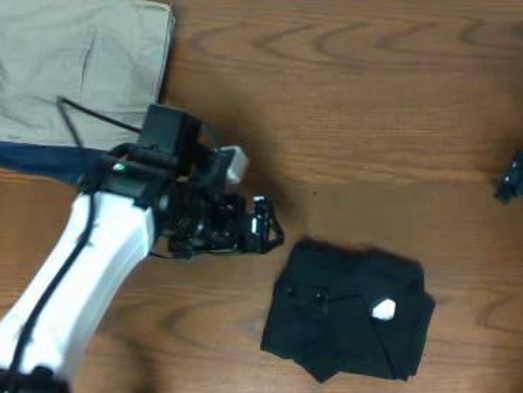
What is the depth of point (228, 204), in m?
0.720
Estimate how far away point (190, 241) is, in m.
0.700
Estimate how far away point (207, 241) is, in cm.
71.3
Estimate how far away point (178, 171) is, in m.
0.665
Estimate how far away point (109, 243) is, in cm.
51.4
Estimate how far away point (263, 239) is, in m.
0.712
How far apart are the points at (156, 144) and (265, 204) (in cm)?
15.1
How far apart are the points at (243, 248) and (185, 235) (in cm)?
6.9
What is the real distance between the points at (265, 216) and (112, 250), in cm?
23.6
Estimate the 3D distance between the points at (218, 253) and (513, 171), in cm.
38.1
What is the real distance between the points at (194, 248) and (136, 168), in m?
0.177
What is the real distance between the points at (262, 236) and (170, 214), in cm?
14.4
